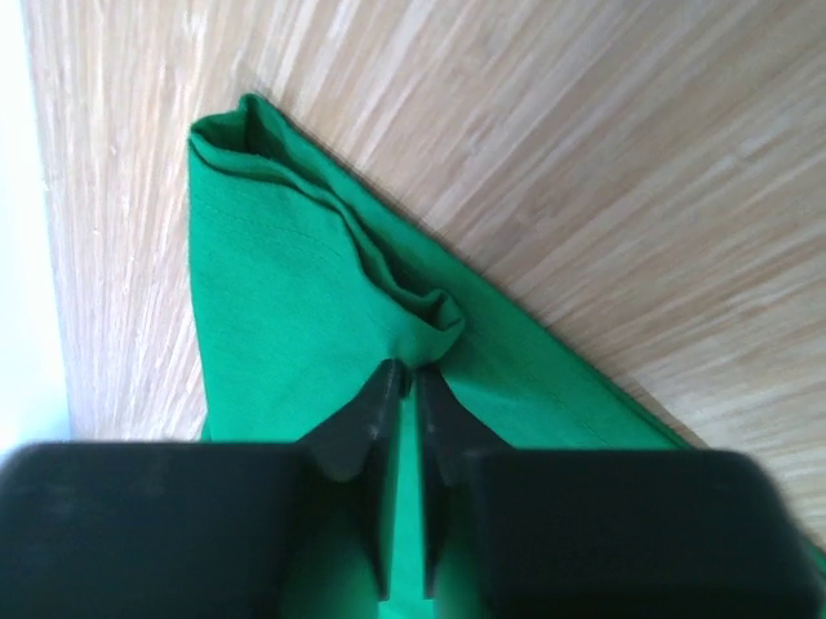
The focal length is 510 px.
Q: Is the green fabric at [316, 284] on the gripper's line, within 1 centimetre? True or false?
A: False
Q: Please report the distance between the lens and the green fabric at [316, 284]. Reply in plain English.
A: The green fabric at [316, 284] sits about 17.4 centimetres away.
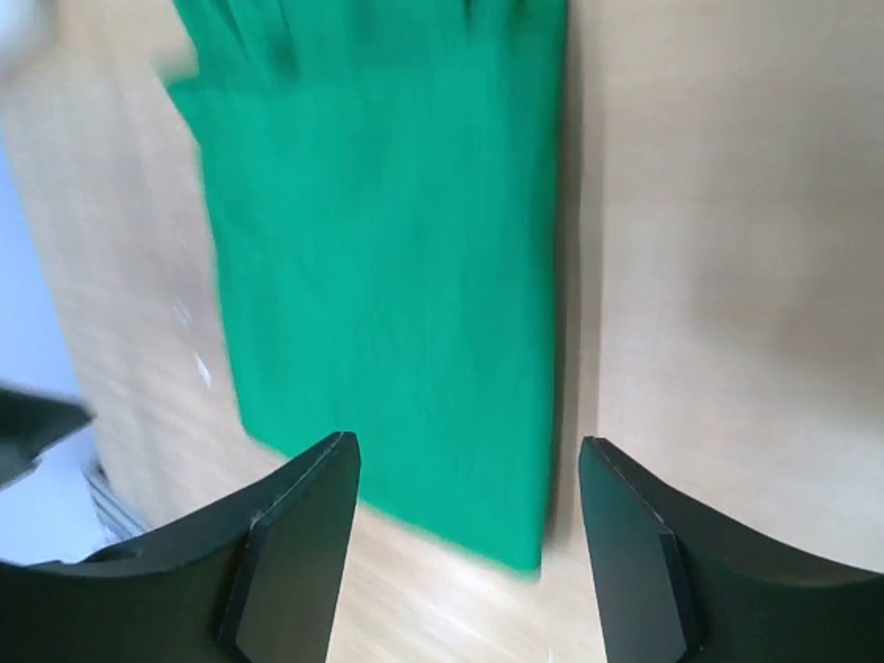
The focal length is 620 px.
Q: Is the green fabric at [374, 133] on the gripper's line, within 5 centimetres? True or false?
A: True
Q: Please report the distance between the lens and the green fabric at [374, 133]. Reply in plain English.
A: The green fabric at [374, 133] sits about 22.2 centimetres away.
